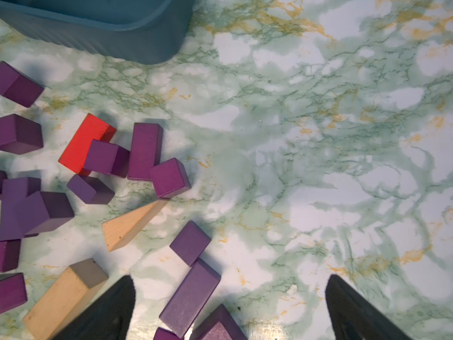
Is the list [the purple brick @ <183, 308>, the purple cube @ <8, 81>] already sorted by image x from largest to smallest, with x growing rightward?
yes

If the purple cube @ <8, 81> were shoved straight away from the purple brick @ <183, 308>, which way would it slide in the camera's view, right or left?
left

